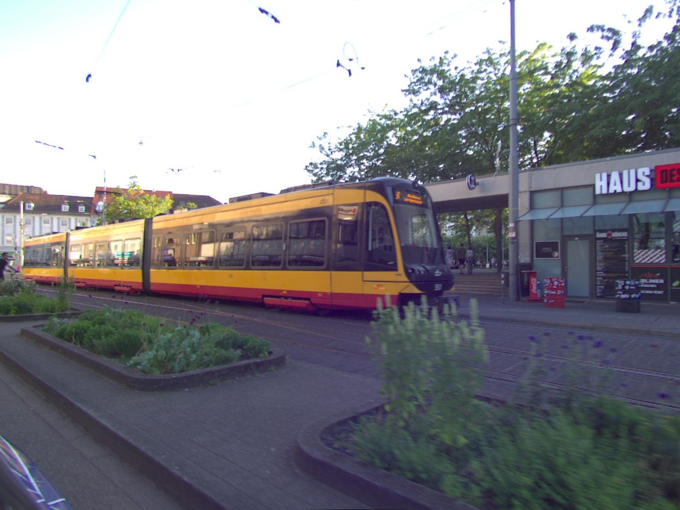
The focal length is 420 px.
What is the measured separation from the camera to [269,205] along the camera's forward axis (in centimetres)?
1222

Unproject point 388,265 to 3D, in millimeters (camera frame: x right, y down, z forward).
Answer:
(1080, 236, 9421)

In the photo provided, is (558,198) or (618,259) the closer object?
(618,259)

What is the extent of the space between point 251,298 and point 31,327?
5241 millimetres

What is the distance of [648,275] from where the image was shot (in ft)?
42.5

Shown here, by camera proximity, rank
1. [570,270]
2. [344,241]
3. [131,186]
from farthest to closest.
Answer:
1. [131,186]
2. [570,270]
3. [344,241]

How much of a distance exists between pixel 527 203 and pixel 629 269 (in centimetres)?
397

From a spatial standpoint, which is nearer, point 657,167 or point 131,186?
point 657,167

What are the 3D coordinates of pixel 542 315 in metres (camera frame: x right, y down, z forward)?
(5.29, 1.52, 10.85)

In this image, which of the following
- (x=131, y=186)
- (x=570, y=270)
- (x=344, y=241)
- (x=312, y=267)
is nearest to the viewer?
(x=344, y=241)

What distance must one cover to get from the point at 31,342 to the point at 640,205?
1610 centimetres

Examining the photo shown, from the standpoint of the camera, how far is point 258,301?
1263cm

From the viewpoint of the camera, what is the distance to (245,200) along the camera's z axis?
13.6 metres

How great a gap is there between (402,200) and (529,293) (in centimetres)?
821

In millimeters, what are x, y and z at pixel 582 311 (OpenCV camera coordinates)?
(6645, 1493, 11334)

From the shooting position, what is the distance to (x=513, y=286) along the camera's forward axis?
15802 mm

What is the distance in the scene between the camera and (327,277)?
10409mm

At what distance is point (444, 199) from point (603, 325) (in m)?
4.47

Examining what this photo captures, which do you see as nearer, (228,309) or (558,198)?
(228,309)

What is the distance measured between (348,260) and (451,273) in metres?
2.39

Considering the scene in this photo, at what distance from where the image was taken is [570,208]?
14.5m

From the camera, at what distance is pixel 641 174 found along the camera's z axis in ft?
42.3

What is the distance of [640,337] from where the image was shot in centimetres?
739
